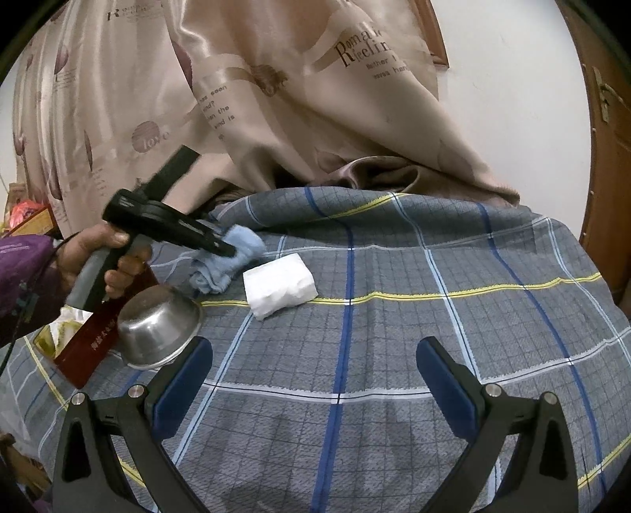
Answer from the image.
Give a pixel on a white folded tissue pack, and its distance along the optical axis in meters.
(279, 285), 0.232 m
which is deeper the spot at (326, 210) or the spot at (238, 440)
spot at (326, 210)
